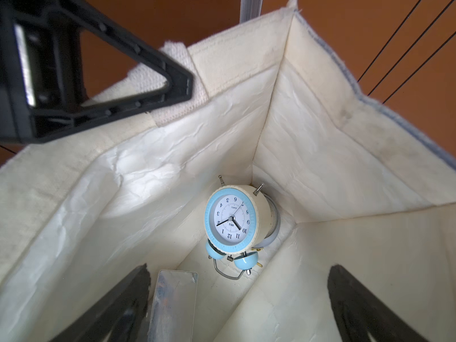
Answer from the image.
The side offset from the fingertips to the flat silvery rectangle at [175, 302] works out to 91 millimeters to the left.
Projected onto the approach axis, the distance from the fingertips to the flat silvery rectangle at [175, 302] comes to 98 millimeters.
